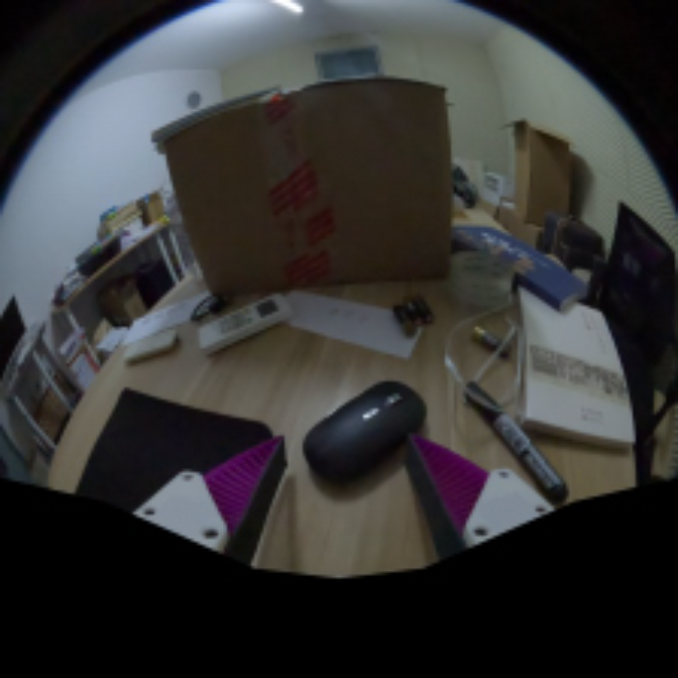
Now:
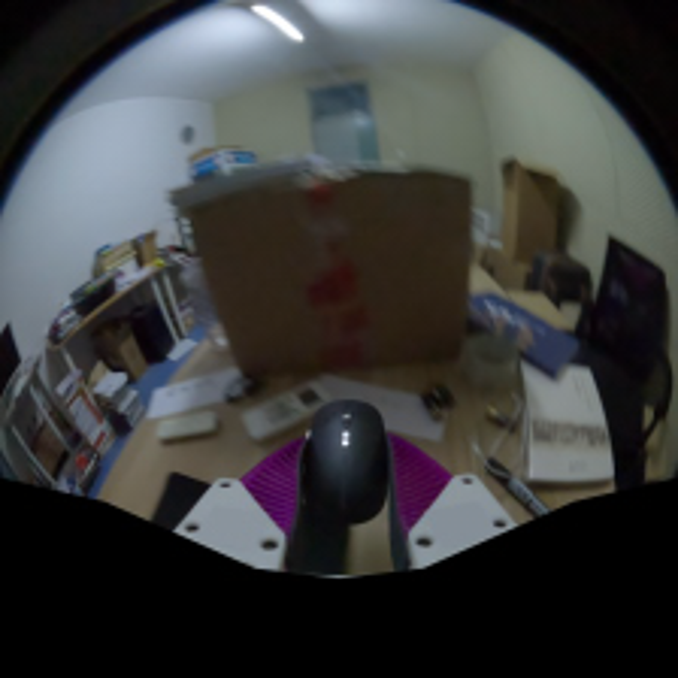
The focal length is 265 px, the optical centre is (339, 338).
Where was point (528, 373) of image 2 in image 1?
[526, 298]
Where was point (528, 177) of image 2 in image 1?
[539, 138]
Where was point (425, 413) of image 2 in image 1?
[396, 327]
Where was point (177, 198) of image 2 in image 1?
[156, 136]
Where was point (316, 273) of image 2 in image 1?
[276, 177]
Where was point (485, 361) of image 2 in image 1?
[471, 274]
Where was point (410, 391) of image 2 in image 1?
[382, 306]
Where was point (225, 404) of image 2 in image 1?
[189, 322]
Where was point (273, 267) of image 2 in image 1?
[236, 176]
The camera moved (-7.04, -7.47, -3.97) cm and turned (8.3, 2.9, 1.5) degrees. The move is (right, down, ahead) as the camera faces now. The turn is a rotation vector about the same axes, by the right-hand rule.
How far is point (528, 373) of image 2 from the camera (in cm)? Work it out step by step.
Match in image 1: (526, 298)
Lens distortion: too large to triangulate
Depth by eye ≈ 35.2 cm
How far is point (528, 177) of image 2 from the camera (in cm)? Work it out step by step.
Match in image 1: (539, 138)
Lens distortion: too large to triangulate
Depth by eye ≈ 117.3 cm
